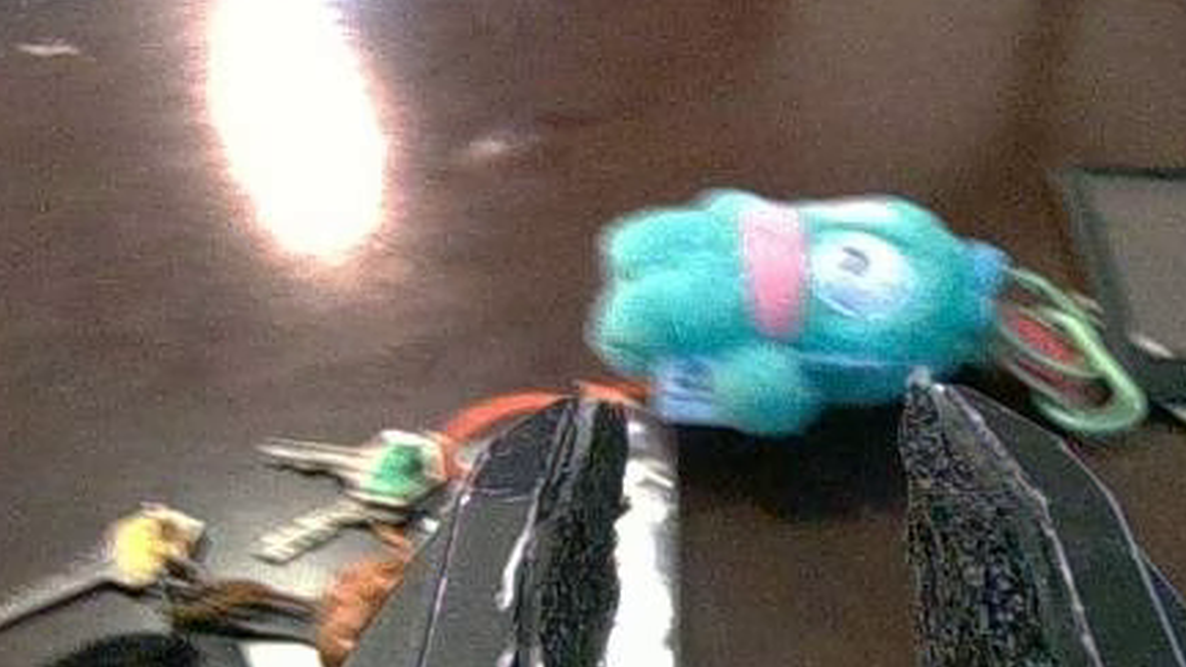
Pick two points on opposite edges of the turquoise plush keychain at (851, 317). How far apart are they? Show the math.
Actual span ≈ 13.7 cm
Opposite edges: (597, 305), (1097, 330)
Apparent span = √((1097 − 597)² + (330 − 305)²) = 501 px
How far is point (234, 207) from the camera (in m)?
0.370
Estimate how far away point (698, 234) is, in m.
0.290
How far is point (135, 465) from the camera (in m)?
0.287
